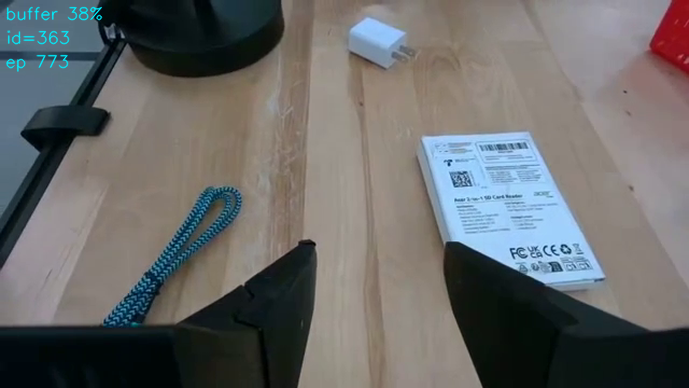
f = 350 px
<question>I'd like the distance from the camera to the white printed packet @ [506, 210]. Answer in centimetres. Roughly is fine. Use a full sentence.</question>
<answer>The estimated depth of the white printed packet @ [506, 210] from the camera is 22 centimeters.</answer>
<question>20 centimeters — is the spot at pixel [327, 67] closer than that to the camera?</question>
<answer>No</answer>
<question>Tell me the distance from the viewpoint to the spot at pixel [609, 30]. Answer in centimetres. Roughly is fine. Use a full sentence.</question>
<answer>In this image, the depth of the spot at pixel [609, 30] is roughly 37 centimeters.</answer>
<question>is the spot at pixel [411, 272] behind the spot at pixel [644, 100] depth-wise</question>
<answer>No</answer>
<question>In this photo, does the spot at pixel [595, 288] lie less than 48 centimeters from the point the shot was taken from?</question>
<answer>Yes</answer>
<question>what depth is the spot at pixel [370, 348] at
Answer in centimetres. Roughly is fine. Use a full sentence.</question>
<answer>In this image, the depth of the spot at pixel [370, 348] is roughly 19 centimeters.</answer>
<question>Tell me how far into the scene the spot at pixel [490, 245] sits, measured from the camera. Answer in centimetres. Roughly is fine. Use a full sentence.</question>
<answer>The picture puts the spot at pixel [490, 245] at a depth of 21 centimeters.</answer>
